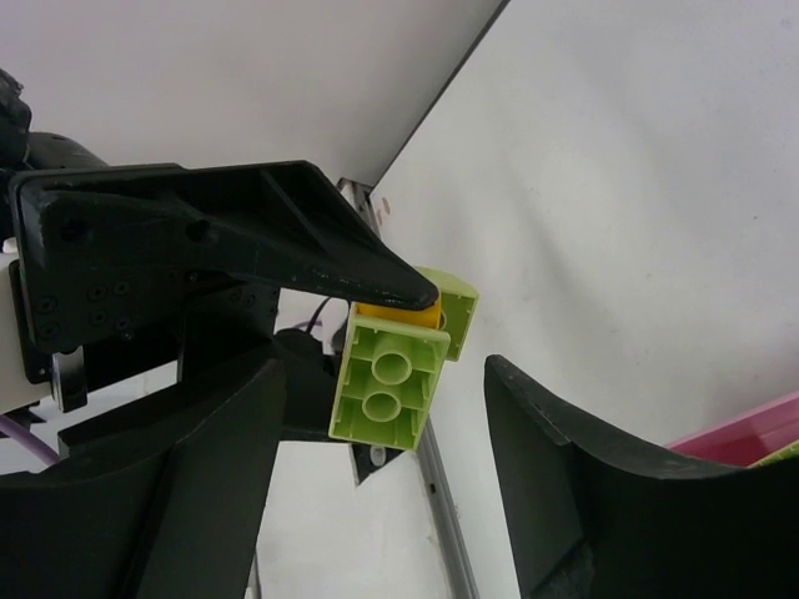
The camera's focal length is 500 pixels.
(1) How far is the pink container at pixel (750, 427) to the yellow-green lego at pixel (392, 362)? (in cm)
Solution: 19.4 centimeters
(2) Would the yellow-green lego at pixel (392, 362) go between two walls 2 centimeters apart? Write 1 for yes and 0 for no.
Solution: 0
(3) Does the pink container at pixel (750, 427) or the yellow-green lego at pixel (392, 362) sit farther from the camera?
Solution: The pink container
